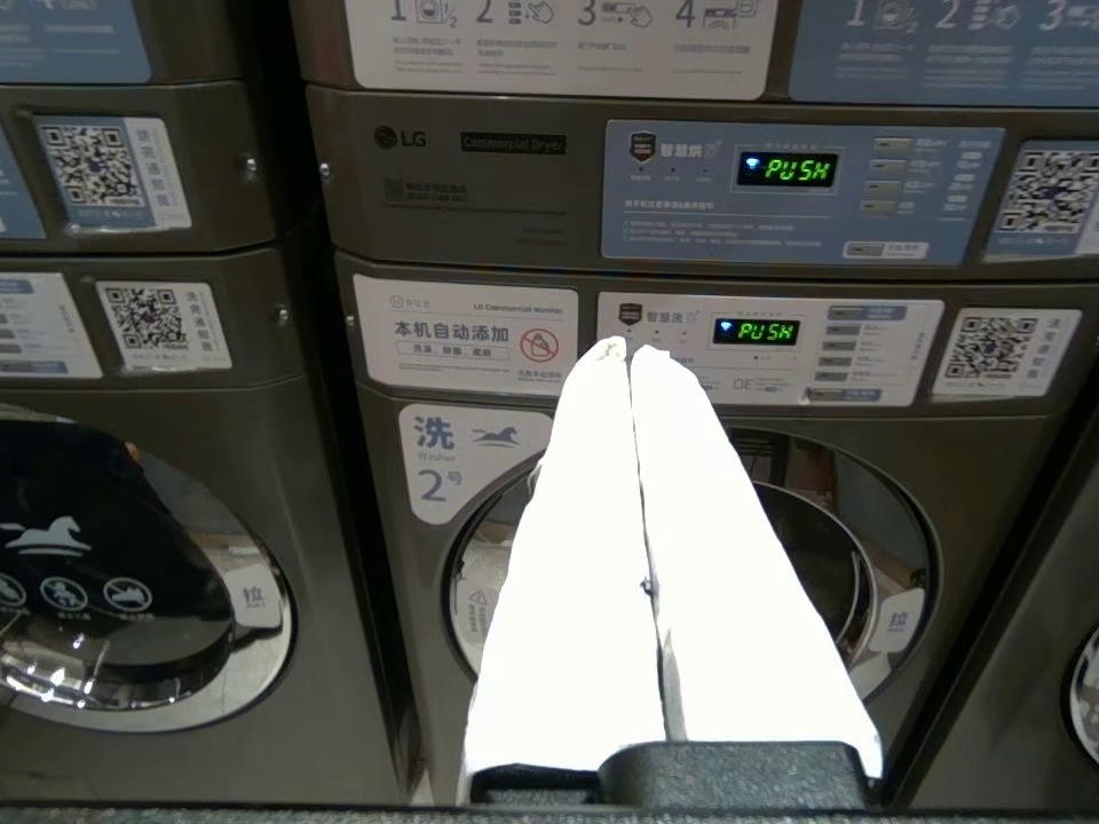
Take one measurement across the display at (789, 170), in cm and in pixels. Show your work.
Actual size ≈ 7.1 cm
Endpoints: (739, 169), (836, 171)
Apparent size = √((836 - 739)² + (171 - 169)²) = 97 px
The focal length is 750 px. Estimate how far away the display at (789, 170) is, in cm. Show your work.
Distance from the camera = focal length × actual size / apparent size = 750 × 7.1 / 97 = 54.9 cm
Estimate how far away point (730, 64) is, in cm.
50.3
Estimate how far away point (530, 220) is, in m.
0.575
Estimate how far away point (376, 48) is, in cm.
51.2
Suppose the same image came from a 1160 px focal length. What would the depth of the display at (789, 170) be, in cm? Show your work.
Distance from the camera = focal length × actual size / apparent size = 1160 × 7.1 / 97 = 84.9 cm
